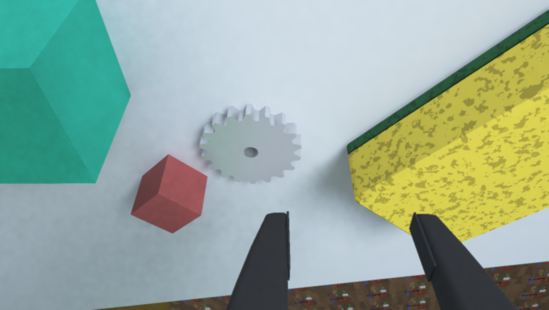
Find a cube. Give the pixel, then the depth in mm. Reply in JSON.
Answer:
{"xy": [170, 195], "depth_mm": 206}

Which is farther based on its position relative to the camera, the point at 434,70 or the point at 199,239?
the point at 199,239

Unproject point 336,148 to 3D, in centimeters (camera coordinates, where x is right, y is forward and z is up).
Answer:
(3.3, 21.4, 0.4)

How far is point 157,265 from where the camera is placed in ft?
1.04

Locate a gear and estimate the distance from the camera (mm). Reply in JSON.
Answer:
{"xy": [254, 132], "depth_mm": 195}

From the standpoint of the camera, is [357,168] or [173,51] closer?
[173,51]

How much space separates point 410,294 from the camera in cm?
187.6

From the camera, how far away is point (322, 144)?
212mm

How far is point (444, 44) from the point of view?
166 millimetres

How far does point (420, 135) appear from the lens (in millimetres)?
174

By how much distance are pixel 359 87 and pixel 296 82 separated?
2.9 centimetres

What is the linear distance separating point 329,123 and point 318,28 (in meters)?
0.05

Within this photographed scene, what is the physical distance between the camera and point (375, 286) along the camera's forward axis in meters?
1.82

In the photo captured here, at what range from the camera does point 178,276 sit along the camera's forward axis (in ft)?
1.09

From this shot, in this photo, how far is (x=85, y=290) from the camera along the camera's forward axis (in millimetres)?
356

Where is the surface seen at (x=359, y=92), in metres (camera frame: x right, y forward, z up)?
(0.040, 0.186, 0.029)

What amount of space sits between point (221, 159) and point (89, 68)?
0.269ft

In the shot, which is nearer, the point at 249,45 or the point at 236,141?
the point at 249,45

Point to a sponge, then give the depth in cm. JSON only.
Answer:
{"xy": [465, 143], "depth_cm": 15.7}
